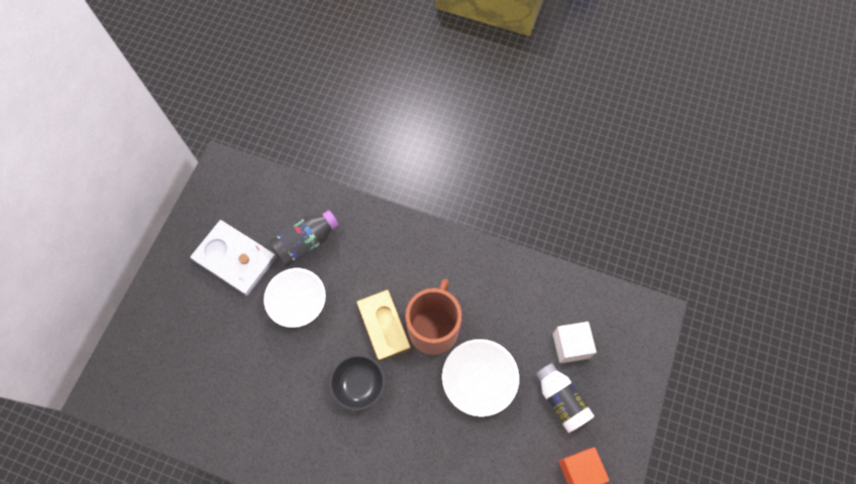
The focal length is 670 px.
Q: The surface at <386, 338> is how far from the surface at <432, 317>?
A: Approximately 8.2 centimeters.
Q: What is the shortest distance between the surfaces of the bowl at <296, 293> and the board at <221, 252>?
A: Approximately 3.3 centimeters.
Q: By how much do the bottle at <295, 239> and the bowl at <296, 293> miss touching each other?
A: Approximately 1.0 centimeters.
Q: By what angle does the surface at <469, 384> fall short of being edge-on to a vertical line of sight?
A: Approximately 90°.
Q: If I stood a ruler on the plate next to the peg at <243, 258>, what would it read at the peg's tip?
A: Approximately 0.9 centimeters.
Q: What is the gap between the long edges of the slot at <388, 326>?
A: Approximately 2.6 centimeters.
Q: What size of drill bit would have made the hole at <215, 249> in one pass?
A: Approximately 4.0 centimeters.
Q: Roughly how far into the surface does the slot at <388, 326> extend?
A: Approximately 1.4 centimeters.
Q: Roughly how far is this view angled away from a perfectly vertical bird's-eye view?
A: Approximately 21°.
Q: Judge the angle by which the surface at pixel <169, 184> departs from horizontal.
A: Approximately 90°.
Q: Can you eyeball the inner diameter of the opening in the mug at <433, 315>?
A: Approximately 7.2 centimeters.
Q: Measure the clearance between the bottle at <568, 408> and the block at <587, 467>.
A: Approximately 3.2 centimeters.
